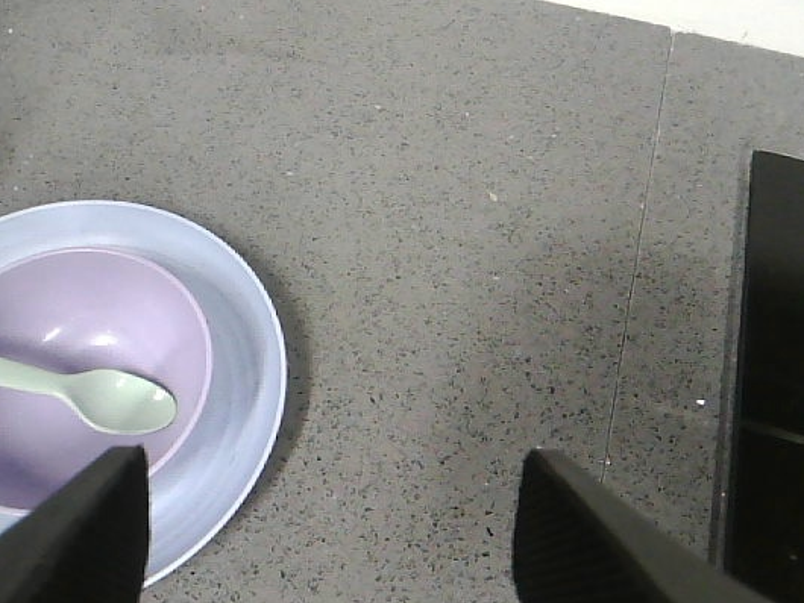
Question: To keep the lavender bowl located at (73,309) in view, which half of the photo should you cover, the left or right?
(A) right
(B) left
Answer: (A)

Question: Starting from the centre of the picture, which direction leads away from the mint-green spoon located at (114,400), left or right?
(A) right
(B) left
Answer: (A)

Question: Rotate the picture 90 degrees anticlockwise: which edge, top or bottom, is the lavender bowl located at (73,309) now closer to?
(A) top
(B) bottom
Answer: (B)

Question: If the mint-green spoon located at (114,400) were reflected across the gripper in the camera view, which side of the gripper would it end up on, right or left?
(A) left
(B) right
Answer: (B)

